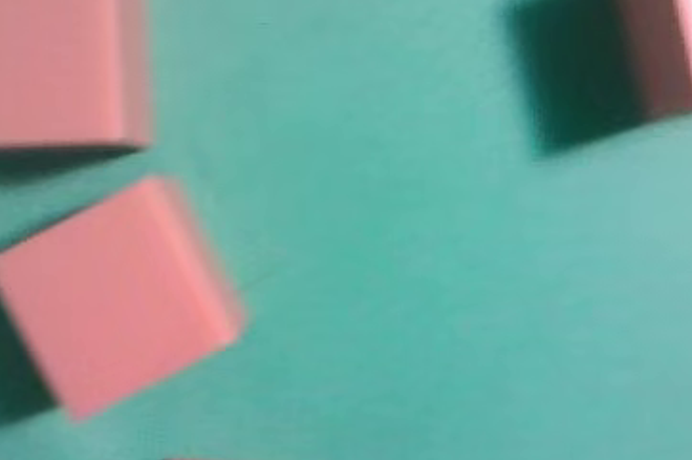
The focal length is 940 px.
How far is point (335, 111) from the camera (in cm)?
17.8
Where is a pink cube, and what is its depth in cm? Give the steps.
Position in the image: (115, 296)
Edges: (74, 214), (159, 379)
Span in the image = √((159 − 74)² + (379 − 214)²) = 186 px
Actual span ≈ 2.9 cm
Depth = focal length × actual span ÷ span in the image = 940 × 2.9 ÷ 186 = 14.7 cm
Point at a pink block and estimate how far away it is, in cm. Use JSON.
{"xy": [35, 58], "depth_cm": 14.5}
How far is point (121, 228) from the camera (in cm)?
14.8
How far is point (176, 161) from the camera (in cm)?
17.8
